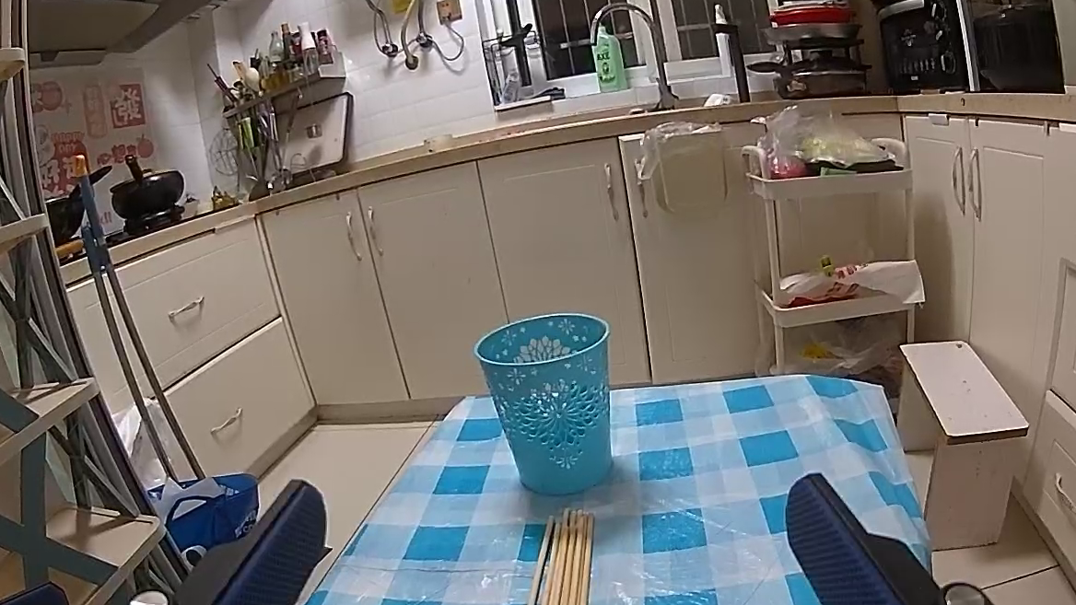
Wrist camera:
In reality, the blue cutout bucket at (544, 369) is 112 millimeters wide.
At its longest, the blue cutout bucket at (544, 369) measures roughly 193 millimeters.
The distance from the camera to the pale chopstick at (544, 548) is 494 millimeters.
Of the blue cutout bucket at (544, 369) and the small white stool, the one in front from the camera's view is the blue cutout bucket.
